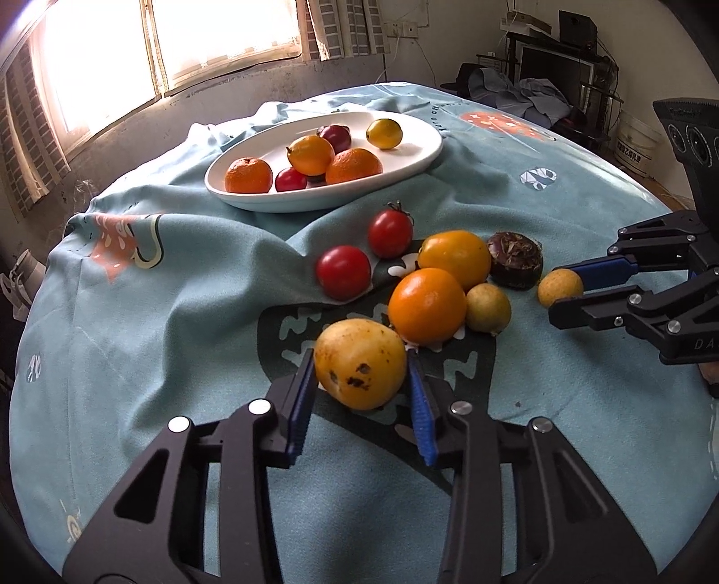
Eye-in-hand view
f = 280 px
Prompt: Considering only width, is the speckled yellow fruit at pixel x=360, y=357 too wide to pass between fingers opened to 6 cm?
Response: no

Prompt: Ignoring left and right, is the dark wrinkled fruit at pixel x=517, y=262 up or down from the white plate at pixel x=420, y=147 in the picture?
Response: down

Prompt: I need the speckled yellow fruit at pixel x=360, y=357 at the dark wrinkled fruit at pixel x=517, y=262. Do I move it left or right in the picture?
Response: right

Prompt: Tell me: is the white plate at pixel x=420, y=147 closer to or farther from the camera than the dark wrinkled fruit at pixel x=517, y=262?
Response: farther

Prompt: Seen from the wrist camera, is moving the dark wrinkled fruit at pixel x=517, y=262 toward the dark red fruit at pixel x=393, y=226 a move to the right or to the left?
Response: left

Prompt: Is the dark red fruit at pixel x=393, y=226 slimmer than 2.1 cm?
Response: no

